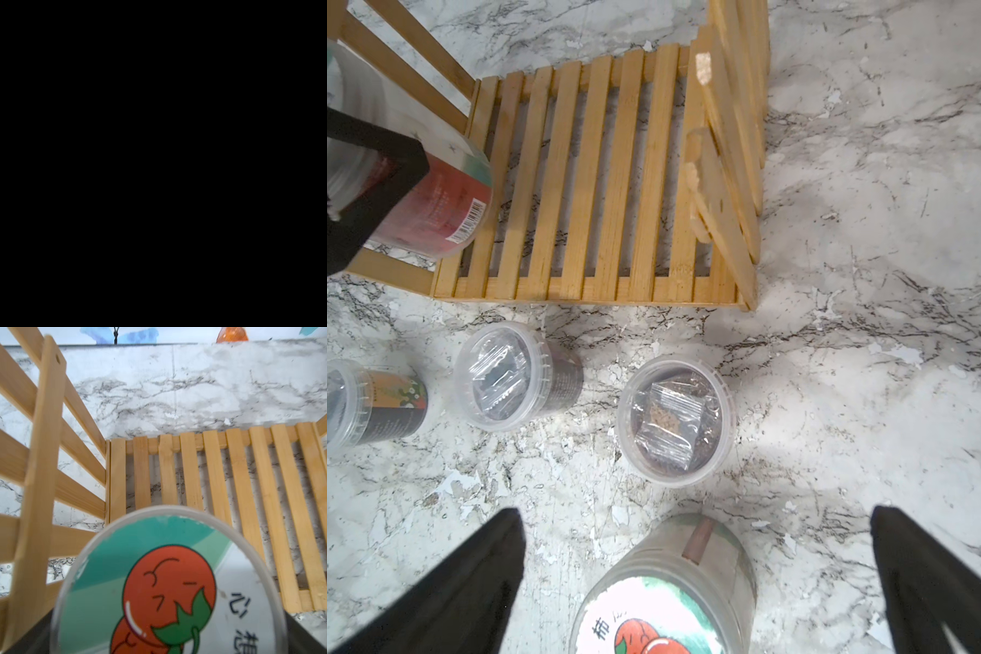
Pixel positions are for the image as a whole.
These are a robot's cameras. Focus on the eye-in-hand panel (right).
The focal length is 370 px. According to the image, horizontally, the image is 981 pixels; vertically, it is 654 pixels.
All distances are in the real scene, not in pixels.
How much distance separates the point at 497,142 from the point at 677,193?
192mm

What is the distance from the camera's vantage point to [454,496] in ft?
1.080

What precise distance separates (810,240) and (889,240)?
53mm

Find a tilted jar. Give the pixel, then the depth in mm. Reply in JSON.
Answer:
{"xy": [434, 210], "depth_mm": 234}

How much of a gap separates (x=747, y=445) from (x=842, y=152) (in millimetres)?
214

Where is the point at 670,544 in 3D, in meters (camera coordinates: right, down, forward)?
(0.010, 0.111, 0.202)

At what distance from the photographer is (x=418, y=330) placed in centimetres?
37.7

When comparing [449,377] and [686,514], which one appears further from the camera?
[449,377]

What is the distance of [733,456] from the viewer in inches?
10.03

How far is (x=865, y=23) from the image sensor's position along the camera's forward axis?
0.273 m

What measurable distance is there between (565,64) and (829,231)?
279 mm

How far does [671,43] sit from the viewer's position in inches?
12.22

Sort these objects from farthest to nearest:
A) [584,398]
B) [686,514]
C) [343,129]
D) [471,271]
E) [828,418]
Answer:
[471,271], [584,398], [686,514], [828,418], [343,129]

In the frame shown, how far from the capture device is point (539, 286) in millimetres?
311

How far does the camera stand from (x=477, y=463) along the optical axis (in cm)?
32.7

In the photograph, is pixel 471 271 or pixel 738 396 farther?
pixel 471 271

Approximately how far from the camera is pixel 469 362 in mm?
268

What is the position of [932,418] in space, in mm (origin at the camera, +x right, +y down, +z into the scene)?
(176, 54, 215)
